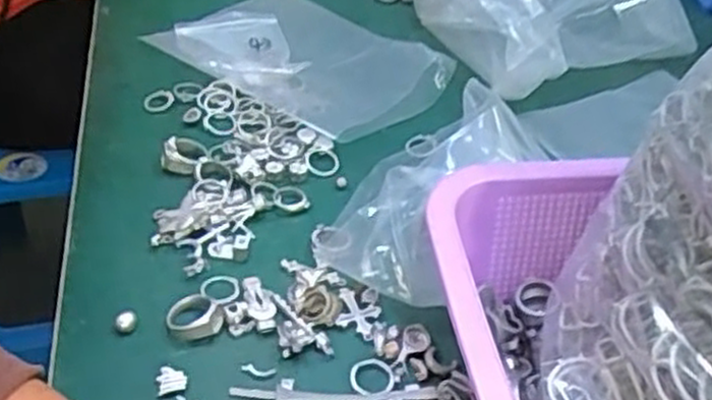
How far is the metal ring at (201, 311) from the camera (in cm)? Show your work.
Edge pixels: (165, 318), (224, 318)
Real span ≈ 3.0 cm
Apparent span = 224 - 165 = 59 px
Focal length ≈ 800 px
Depth = focal length × real span / apparent span = 800 × 3.0 / 59 = 40.7 cm
